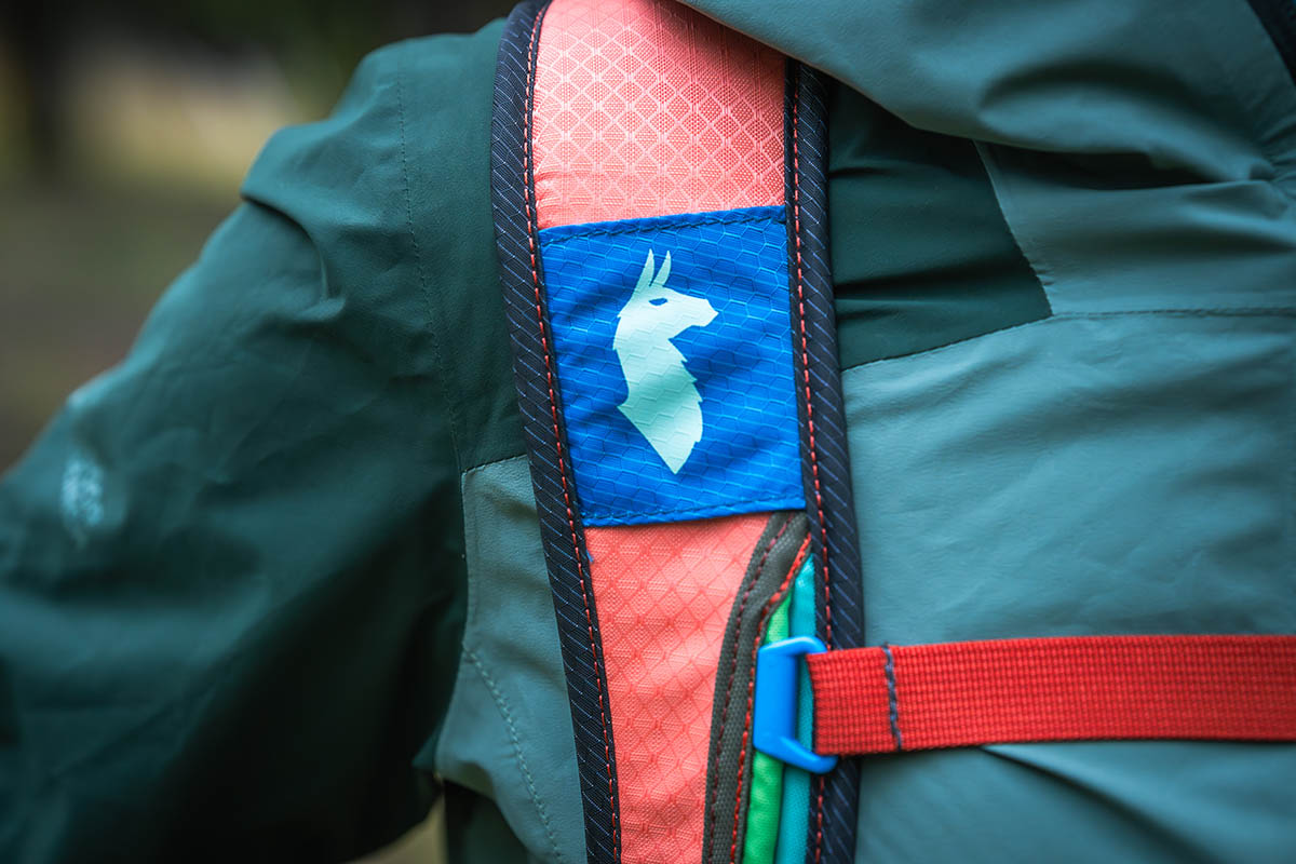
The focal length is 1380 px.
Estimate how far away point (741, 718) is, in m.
0.303
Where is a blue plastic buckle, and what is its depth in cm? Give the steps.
Location: (784, 703)
Edge pixels: (779, 642), (790, 765)
Size in the image = sqrt((790 - 779)^2 + (765 - 642)^2) = 123 px
Physical size ≈ 2.7 cm
Depth = focal length * physical size / size in the image = 1380 * 2.7 / 123 = 30.3 cm
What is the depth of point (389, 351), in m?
0.321
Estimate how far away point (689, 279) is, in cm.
31.0
